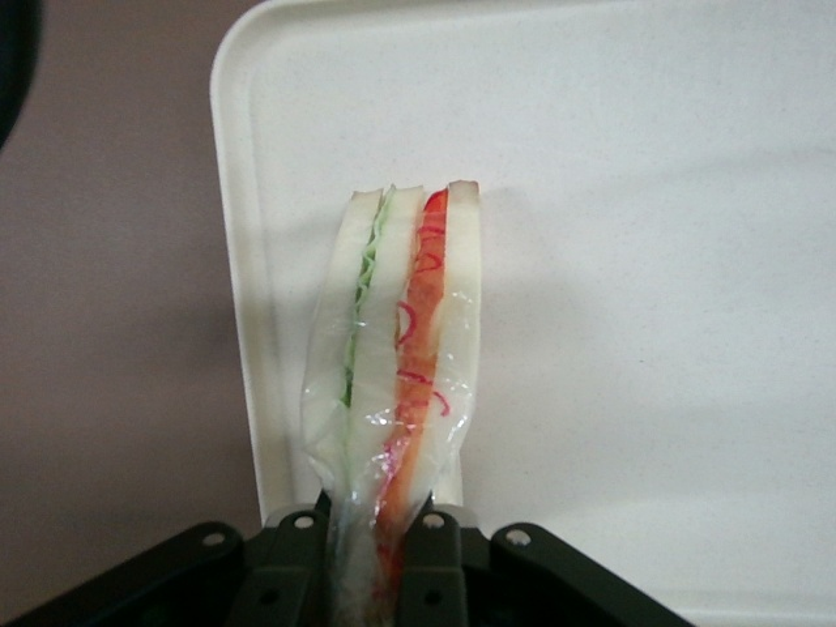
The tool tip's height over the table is 5.7 cm.
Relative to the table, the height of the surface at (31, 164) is 0.0 cm.
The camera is 20.6 cm above the table.
